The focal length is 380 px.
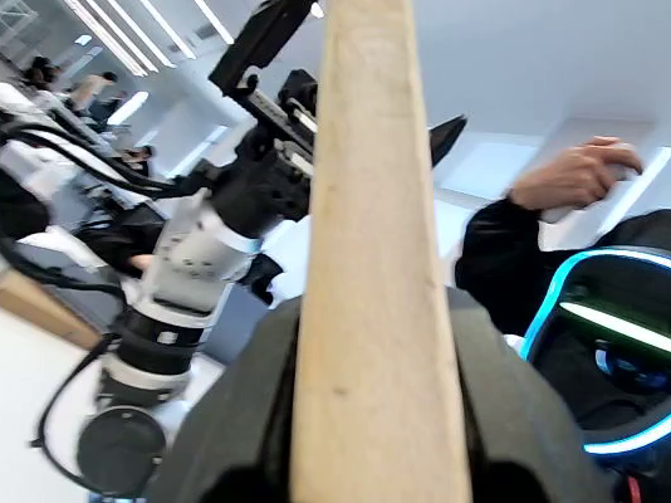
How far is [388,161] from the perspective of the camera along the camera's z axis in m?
0.077

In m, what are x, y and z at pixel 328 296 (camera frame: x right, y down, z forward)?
(-0.001, 0.008, 0.064)

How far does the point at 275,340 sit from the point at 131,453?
30.1 cm

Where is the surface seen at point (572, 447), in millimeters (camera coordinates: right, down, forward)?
(33, 27, 49)

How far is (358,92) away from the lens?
0.086 metres

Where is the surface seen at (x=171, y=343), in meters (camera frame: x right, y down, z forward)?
(-0.132, 0.075, 0.309)

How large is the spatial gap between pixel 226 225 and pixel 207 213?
1.7cm

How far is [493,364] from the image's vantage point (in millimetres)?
60

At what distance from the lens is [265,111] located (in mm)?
256

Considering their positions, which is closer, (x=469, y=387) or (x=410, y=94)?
(x=469, y=387)

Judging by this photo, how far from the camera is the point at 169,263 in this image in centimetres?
30.3

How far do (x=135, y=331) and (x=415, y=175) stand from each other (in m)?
0.299

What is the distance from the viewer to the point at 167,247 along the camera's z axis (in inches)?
12.00

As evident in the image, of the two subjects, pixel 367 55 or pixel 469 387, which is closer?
pixel 469 387

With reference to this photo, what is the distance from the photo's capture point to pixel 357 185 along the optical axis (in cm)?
7.4

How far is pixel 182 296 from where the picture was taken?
12.07 inches

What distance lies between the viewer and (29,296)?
2.057 feet

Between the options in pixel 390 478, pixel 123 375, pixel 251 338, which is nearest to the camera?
pixel 390 478

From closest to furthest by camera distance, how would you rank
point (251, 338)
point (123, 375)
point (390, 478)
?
point (390, 478)
point (251, 338)
point (123, 375)

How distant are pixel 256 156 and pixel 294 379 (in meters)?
0.230

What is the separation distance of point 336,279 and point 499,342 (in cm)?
3.1

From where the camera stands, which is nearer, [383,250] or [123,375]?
[383,250]

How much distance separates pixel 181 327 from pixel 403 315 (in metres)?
0.287
